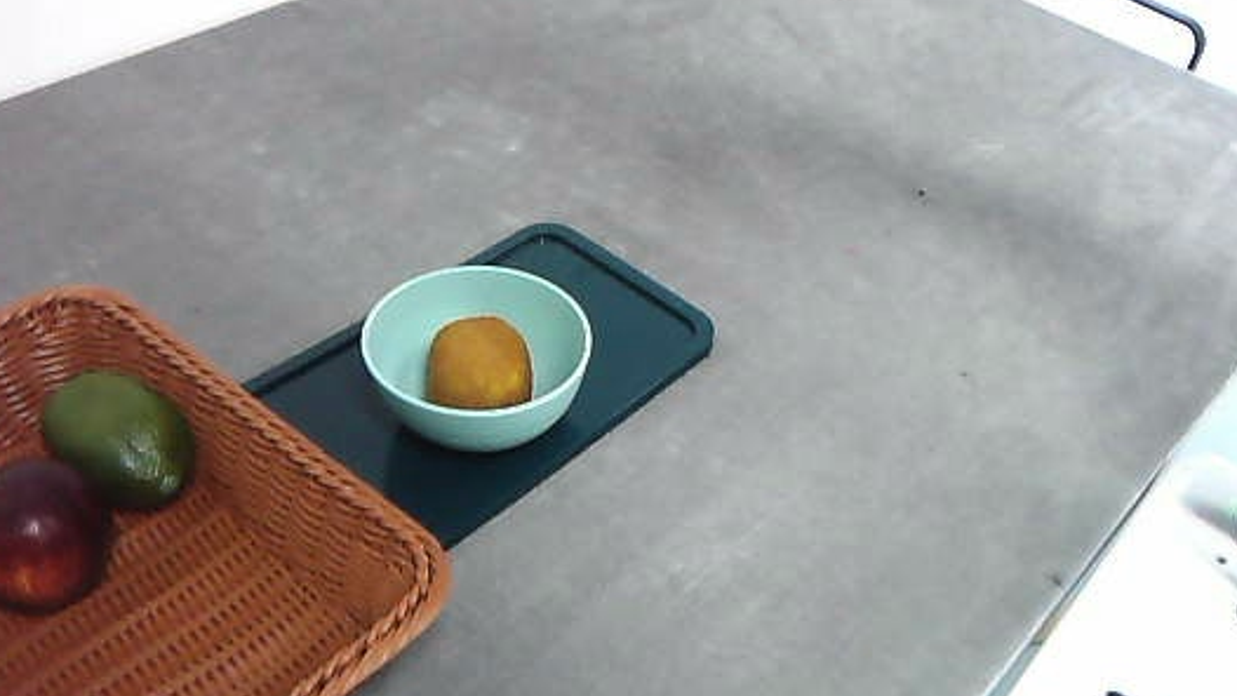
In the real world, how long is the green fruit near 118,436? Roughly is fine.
Maybe 0.07 m.
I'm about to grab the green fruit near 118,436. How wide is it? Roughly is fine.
It's about 0.05 m across.
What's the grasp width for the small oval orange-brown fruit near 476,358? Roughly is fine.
About 0.05 m, judging by the image.
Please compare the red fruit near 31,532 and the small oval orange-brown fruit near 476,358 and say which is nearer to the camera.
The closer one is the red fruit.
